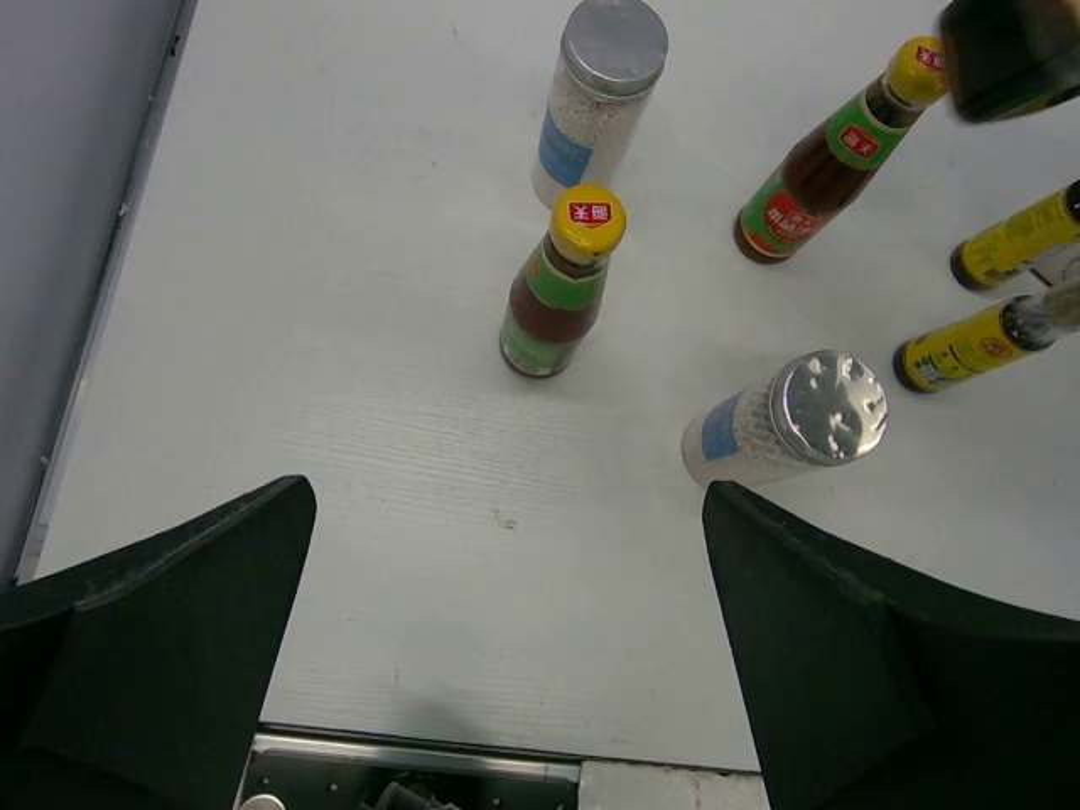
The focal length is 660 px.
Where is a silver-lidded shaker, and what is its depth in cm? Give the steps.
Location: (819, 414)
Endpoints: (772, 376), (796, 473)
Span in the image = √((796 - 772)² + (473 - 376)²) = 100 px
Actual span ≈ 5.2 cm
Depth = focal length · actual span / span in the image = 660 · 5.2 / 100 = 34.3 cm
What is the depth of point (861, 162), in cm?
37.3
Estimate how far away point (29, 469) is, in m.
0.430
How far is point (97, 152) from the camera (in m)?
0.459
